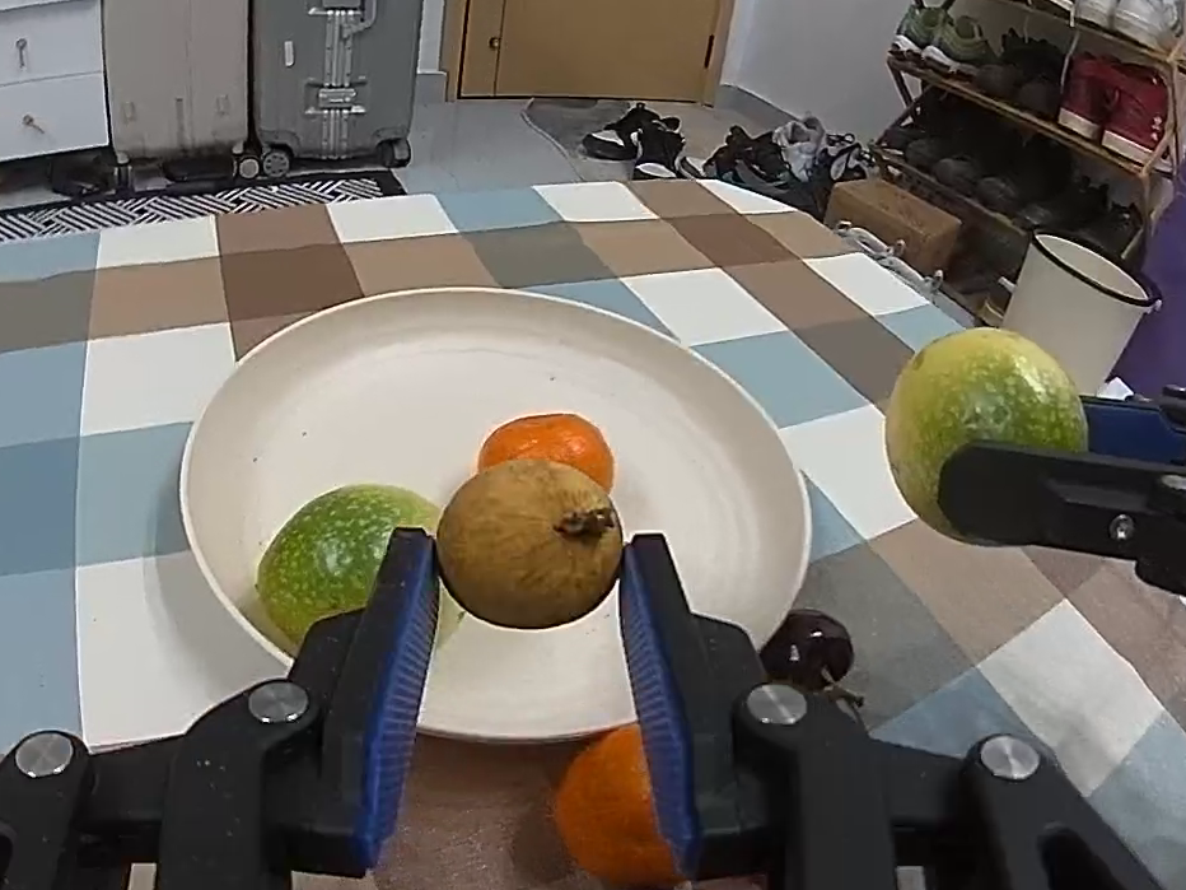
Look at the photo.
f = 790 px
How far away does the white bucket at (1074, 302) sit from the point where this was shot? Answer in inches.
about 45.7in
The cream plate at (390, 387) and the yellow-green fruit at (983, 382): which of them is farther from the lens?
the cream plate
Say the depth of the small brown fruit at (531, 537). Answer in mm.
about 115mm
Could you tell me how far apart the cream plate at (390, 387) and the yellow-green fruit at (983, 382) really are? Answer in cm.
about 24.6cm
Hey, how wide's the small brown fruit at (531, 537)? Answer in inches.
about 1.1in
